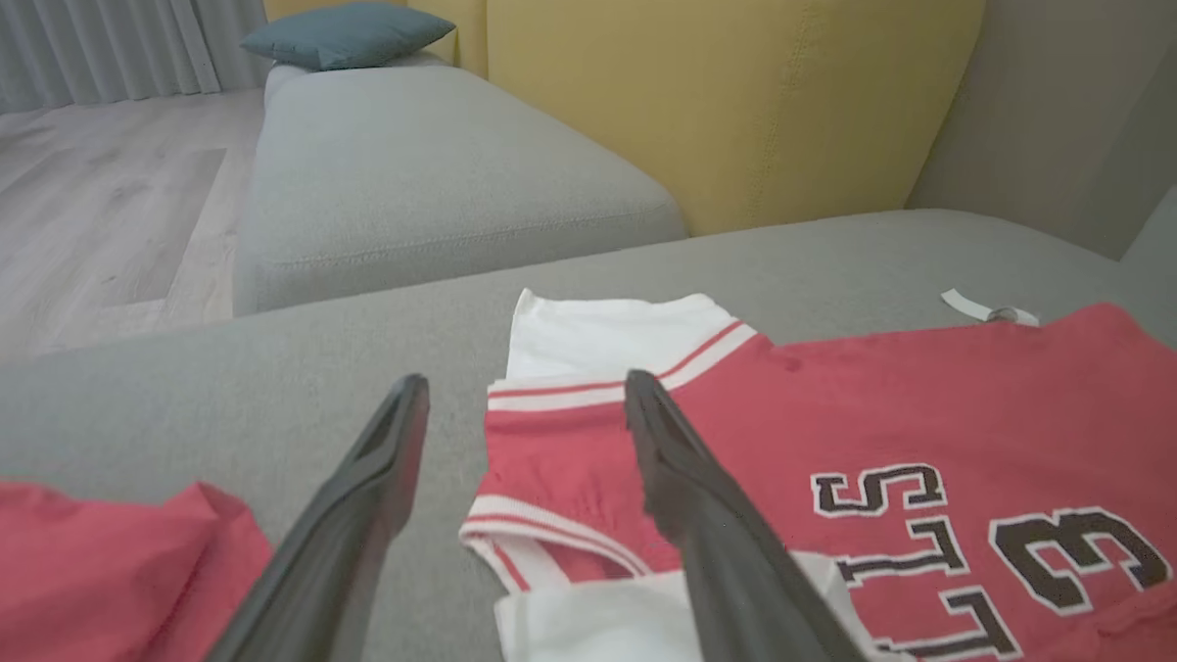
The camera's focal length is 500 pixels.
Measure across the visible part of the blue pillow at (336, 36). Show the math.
Actual span ~ 65.0 cm
Endpoints: (241, 43), (454, 28)
Apparent span = sqrt((454 - 241)**2 + (43 - 28)**2) = 214 px
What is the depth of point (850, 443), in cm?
23.9
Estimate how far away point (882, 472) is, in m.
0.227
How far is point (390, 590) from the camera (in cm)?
18.8
